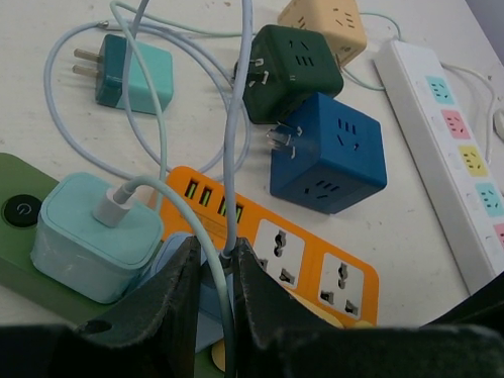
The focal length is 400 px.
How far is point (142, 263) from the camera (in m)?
0.151
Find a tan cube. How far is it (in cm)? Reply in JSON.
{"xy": [324, 16], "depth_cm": 32.2}
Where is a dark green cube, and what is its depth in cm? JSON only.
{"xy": [294, 71], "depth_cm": 27.3}
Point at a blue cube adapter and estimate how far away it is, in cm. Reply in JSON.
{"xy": [329, 151], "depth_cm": 25.2}
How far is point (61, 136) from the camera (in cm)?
23.1
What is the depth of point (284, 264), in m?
0.233
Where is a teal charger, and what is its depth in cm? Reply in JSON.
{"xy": [97, 239], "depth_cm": 14.6}
